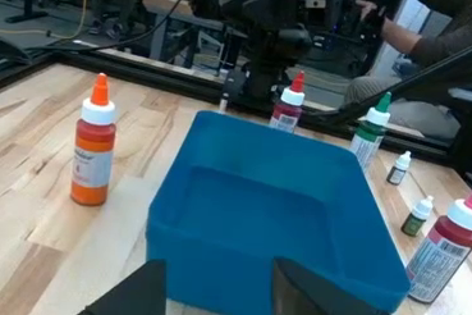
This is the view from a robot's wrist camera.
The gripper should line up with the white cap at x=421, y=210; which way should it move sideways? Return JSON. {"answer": "right"}
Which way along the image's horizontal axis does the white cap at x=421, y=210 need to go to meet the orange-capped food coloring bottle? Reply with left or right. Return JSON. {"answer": "left"}
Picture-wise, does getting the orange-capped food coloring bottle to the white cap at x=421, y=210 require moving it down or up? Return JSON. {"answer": "down"}
